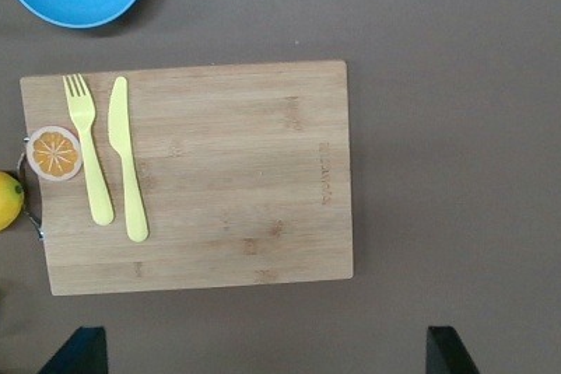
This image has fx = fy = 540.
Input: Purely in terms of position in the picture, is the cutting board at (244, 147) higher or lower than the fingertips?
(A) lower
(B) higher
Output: B
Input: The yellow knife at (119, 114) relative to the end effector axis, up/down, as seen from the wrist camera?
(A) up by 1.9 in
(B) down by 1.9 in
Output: A
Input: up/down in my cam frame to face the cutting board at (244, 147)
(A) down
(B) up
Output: B
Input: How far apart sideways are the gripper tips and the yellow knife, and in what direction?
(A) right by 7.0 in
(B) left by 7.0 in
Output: B
